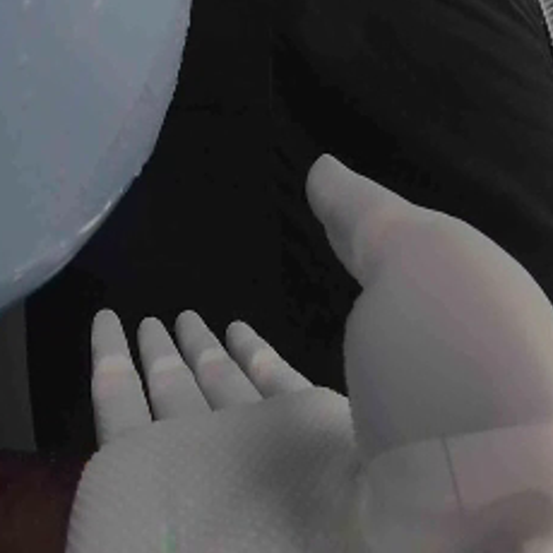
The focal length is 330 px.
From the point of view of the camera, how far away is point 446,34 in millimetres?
798

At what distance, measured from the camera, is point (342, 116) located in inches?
26.90

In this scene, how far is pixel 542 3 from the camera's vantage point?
0.974 meters

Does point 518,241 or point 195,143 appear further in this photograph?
point 518,241

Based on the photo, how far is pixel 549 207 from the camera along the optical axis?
89.0cm

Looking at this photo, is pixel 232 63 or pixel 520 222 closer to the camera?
pixel 232 63

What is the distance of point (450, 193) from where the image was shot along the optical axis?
767 mm

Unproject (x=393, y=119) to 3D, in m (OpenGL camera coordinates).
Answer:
(0.282, 0.311, -0.723)

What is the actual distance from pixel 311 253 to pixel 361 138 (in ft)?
0.833

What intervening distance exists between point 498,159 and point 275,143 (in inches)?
28.68

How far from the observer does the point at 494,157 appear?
2.703ft

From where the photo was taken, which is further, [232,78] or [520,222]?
[520,222]

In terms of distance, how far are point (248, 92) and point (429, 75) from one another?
52.7 centimetres

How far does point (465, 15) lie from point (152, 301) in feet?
3.825

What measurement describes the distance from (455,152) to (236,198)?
2.019ft

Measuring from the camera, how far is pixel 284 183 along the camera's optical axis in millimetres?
641

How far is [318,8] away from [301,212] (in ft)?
1.391

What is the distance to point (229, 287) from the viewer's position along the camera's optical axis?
1.961ft

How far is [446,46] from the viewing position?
794 millimetres

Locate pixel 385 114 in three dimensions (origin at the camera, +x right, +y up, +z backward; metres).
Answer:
(0.262, 0.318, -0.718)

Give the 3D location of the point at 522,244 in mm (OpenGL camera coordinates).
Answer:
(783, 67, -839)
